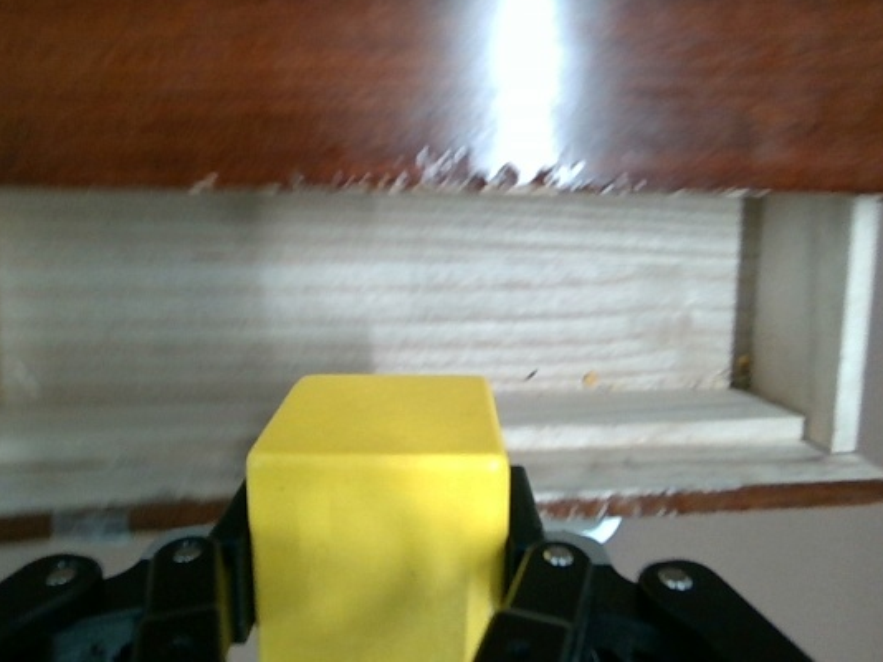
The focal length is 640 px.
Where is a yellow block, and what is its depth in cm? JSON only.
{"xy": [377, 472], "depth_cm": 12.0}
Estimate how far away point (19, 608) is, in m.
0.099
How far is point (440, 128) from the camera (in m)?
0.164
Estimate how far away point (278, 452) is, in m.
0.121
